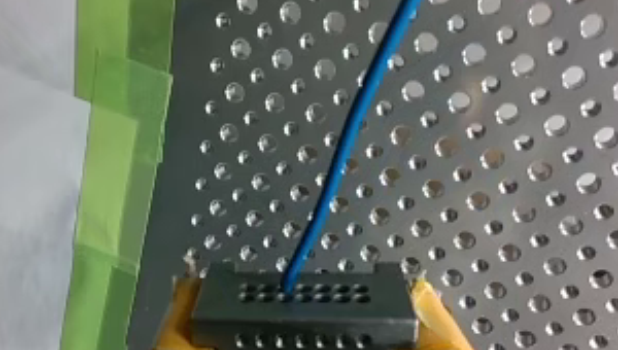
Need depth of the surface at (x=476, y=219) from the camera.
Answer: roughly 11.1 inches
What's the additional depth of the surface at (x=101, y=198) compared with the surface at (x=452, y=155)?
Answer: roughly 2.1 inches
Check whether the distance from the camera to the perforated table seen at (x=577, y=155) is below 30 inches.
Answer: yes
